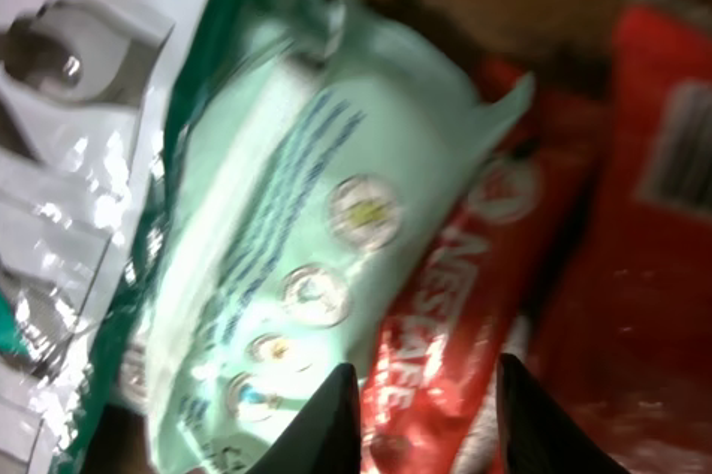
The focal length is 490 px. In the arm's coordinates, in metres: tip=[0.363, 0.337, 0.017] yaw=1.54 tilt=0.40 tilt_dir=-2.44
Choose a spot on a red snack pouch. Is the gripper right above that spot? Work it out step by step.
Red snack pouch: at (468, 322)
Going straight down, the gripper lands at: (426, 382)
Error right in the picture ≈ 0.010 m
Error up in the picture ≈ 0.015 m
Picture right, in the arm's axes = (cos(yaw), sin(yaw)) = (cos(1.54), sin(1.54)) = (0.031, 1.000)
Picture up, in the arm's axes = (-sin(yaw), cos(yaw)) = (-1.000, 0.031)
Move = error right × picture right + error up × picture up = 0.010 × (0.031, 1.000) + 0.015 × (-1.000, 0.031) = (-0.015, 0.010) m
Target = tip + move = (0.363, 0.337) + (-0.015, 0.010) = (0.348, 0.347) m
Length of the move = √((-0.015)² + 0.010²) = 0.018 m
Lined up (within 0.02 m)? 0.018 < 0.02, so yes
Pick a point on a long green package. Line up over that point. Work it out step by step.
Long green package: at (349, 127)
Going straight down, the gripper lands at: (426, 382)
Error right in the picture ≈ -0.011 m
Error up in the picture ≈ 0.053 m
Picture right, in the arm's axes = (cos(yaw), sin(yaw)) = (cos(1.54), sin(1.54)) = (0.031, 1.000)
Picture up, in the arm's axes = (-sin(yaw), cos(yaw)) = (-1.000, 0.031)
Move = error right × picture right + error up × picture up = -0.011 × (0.031, 1.000) + 0.053 × (-1.000, 0.031) = (-0.053, -0.009) m
Target = tip + move = (0.363, 0.337) + (-0.053, -0.009) = (0.310, 0.328) m
Length of the move = √((-0.053)² + (-0.009)²) = 0.054 m
Already lined up (within 0.02 m)? 0.054 ≥ 0.02, so no
